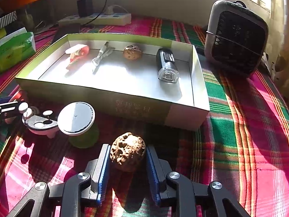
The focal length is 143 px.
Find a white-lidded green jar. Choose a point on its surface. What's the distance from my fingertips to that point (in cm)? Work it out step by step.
Where the fingertips would meet: at (127, 151), depth ≈ 12.9 cm
White-lidded green jar: at (76, 119), depth ≈ 11.5 cm
Forward = object depth - fingertip depth = 11.5 - 12.9 = -1.4 cm
Right of the fingertips ≈ -4.3 cm
Down from the fingertips ≈ -3.1 cm
Total distance = √(forward² + right² + down²) = √((-1.4)² + (-4.3)² + (-3.1)²) = 5.5 cm
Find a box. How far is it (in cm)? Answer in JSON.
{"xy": [132, 105], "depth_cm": 13.2}
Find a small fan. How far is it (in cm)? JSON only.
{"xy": [236, 40], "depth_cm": 16.5}
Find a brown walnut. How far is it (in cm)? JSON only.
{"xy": [127, 153], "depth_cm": 10.3}
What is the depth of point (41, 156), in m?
0.125
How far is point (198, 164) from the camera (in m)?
0.118
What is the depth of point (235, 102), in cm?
16.9
